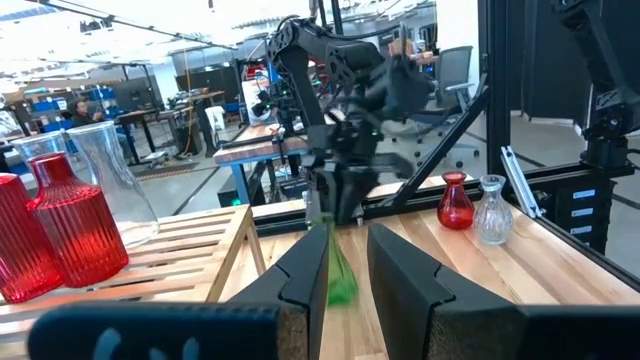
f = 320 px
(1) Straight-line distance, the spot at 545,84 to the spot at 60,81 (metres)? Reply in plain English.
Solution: Roughly 6.15 metres in a straight line.
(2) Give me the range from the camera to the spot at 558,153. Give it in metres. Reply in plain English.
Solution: The spot at 558,153 sits about 3.08 metres away.
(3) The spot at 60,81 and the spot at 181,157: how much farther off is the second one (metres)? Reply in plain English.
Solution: My estimate is 1.00 metres.
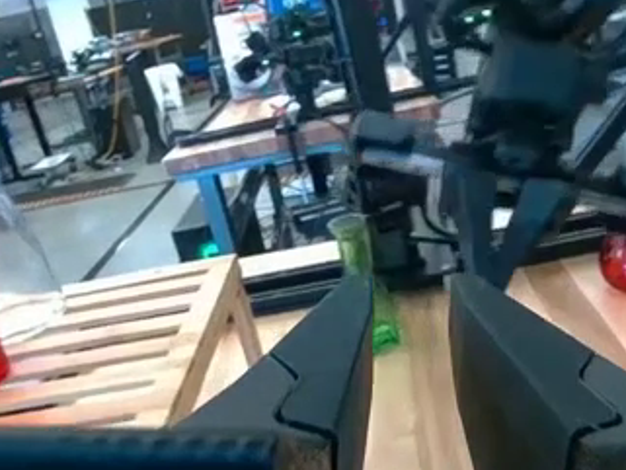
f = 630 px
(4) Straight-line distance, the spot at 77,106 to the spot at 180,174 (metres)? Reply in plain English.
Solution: Roughly 4.06 metres in a straight line.
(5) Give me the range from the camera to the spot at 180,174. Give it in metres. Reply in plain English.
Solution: The spot at 180,174 sits about 1.76 metres away.
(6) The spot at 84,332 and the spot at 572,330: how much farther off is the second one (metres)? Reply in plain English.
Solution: My estimate is 0.16 metres.
